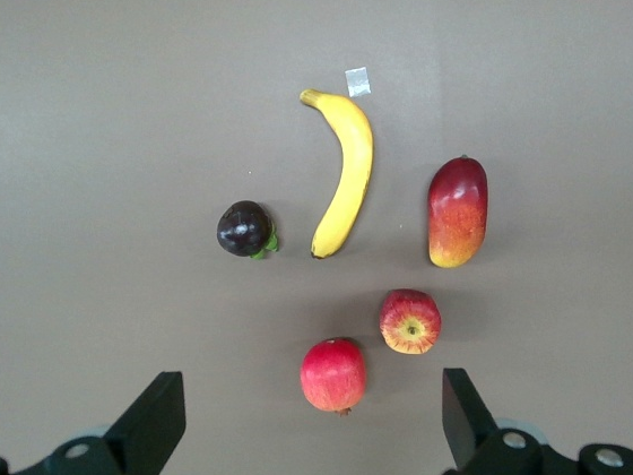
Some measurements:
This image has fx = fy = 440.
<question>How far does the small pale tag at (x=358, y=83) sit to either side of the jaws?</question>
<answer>27 mm to the right.</answer>
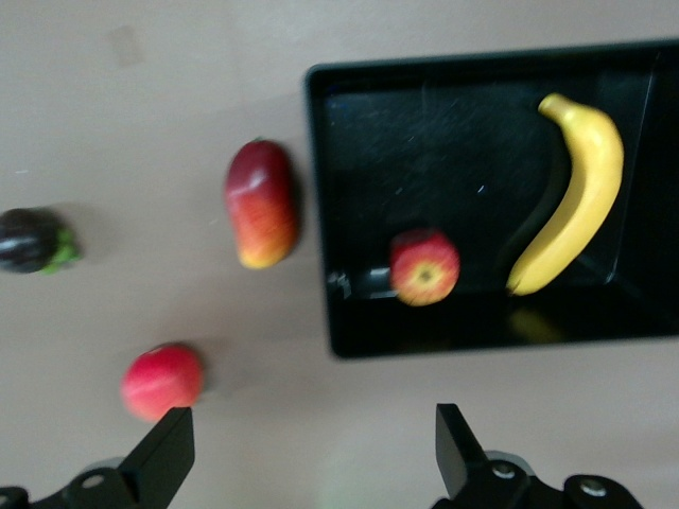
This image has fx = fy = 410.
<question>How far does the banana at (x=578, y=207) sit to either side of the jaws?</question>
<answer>228 mm to the right.</answer>
